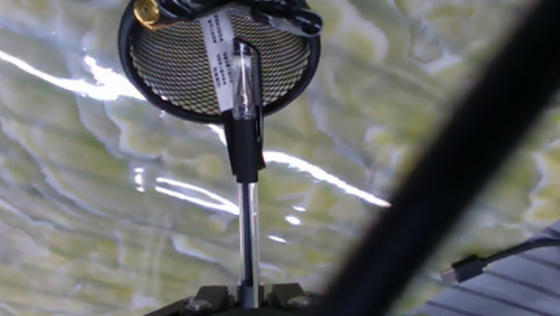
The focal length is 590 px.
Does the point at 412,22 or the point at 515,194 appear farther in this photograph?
the point at 515,194

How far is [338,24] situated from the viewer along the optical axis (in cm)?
36.8

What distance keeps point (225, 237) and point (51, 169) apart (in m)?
0.17

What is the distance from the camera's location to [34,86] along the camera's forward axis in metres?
0.39

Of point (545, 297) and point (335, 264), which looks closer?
point (335, 264)

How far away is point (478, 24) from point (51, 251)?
0.41 metres

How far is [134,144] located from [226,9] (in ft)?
0.75

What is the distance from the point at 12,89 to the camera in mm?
390

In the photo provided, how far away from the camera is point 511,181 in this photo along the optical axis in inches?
19.88

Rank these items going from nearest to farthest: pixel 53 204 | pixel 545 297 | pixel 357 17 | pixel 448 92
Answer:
pixel 357 17
pixel 448 92
pixel 53 204
pixel 545 297

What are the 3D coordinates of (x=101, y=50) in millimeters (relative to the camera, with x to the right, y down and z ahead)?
(-114, -69, 371)

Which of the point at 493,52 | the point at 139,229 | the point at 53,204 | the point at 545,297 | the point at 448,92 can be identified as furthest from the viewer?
the point at 545,297

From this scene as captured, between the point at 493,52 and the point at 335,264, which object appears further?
the point at 335,264

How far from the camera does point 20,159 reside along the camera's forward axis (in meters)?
0.44

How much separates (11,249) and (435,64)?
1.336 ft

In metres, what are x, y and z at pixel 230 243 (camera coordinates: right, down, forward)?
(-0.046, 0.081, 0.551)

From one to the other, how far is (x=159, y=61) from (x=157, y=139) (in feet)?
0.56

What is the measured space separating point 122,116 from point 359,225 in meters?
0.24

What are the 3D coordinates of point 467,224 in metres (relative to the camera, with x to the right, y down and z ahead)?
(0.171, 0.061, 0.550)

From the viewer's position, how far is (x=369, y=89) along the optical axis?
412 mm

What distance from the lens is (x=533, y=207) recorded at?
0.54 m

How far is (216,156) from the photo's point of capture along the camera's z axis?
45.6 cm

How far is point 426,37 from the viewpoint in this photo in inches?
14.99
